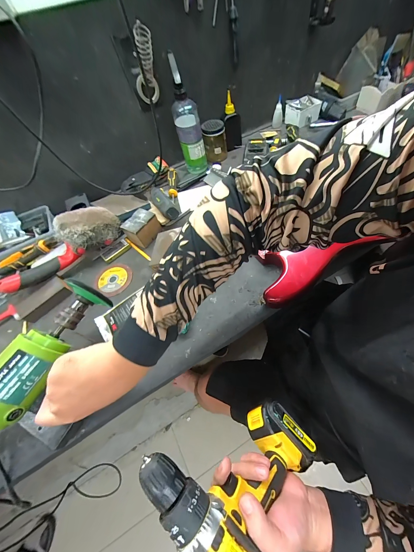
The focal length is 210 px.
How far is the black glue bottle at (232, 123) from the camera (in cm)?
64.3
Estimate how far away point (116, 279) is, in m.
0.48
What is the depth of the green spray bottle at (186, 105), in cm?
56.4
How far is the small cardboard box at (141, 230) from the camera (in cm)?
51.7
